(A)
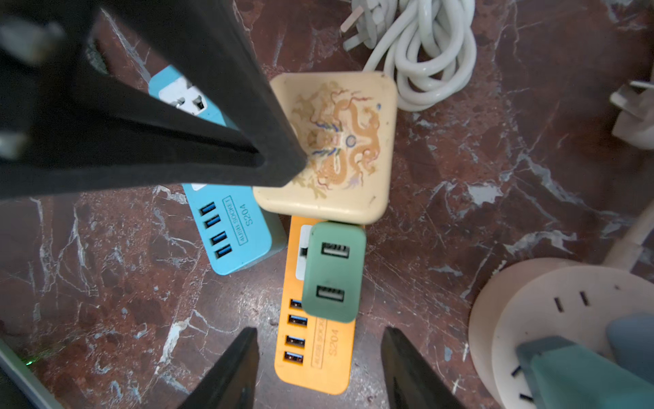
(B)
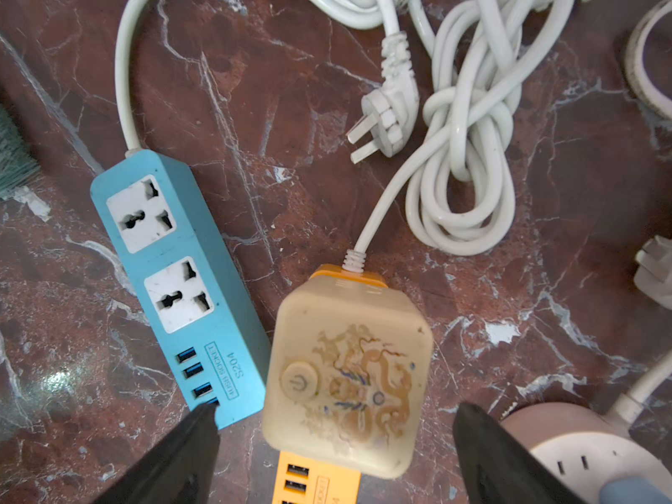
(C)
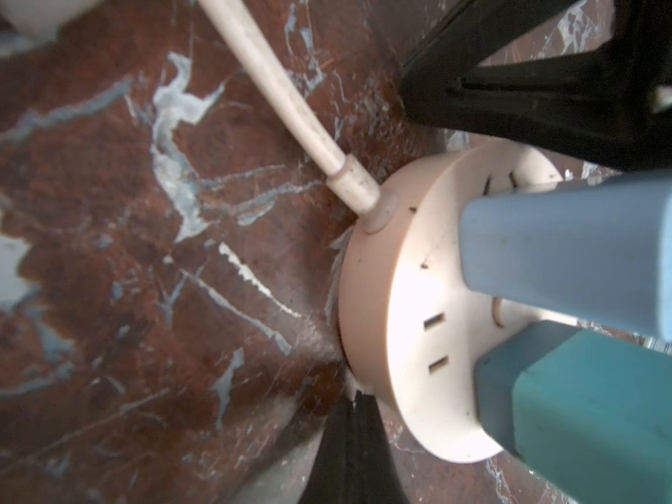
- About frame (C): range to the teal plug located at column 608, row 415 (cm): 6
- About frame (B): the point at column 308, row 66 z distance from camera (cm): 19
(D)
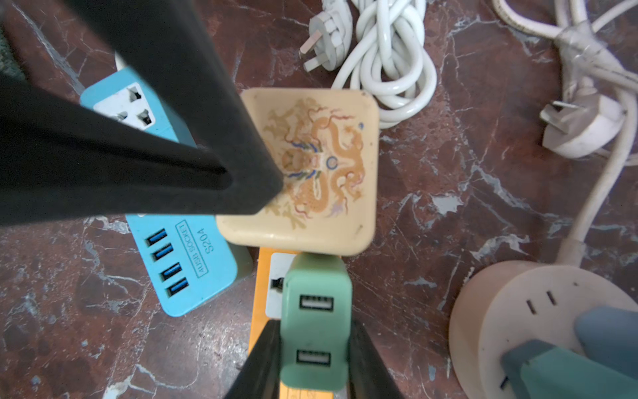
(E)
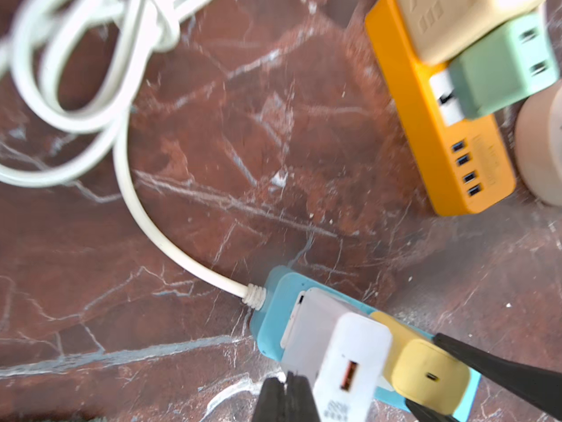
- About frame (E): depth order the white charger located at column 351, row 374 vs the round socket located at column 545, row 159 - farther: round socket
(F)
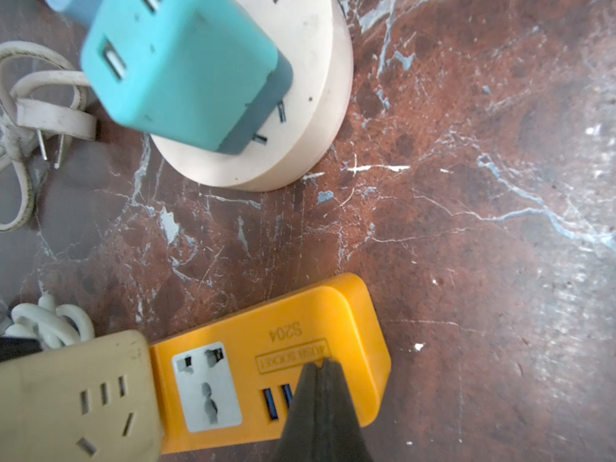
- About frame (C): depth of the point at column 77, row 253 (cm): 7
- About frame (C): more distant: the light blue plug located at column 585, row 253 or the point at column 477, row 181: point at column 477, row 181
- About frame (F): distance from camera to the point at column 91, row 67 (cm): 7
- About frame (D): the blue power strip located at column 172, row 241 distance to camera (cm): 14
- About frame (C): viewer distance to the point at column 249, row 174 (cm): 8
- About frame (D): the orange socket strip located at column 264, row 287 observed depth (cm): 13
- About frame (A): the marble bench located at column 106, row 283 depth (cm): 21
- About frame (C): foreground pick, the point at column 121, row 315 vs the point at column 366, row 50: point at column 121, row 315
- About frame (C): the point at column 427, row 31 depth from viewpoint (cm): 10
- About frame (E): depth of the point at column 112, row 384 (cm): 18
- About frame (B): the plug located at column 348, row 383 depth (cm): 10
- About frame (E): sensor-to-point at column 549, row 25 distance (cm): 28
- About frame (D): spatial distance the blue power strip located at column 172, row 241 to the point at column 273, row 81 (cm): 14
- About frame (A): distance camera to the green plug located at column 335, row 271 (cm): 10
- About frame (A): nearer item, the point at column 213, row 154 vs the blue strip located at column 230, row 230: point at column 213, row 154
